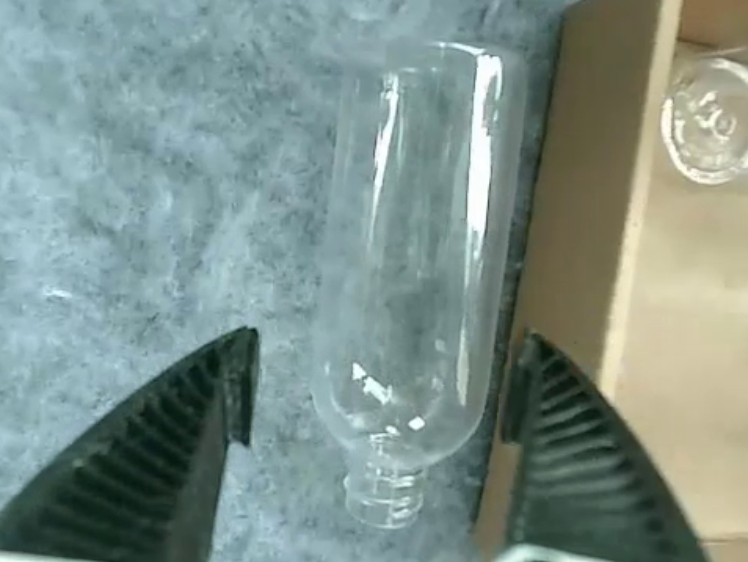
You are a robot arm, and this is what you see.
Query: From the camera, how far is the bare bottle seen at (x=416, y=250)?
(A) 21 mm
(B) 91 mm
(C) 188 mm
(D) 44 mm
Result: (C)
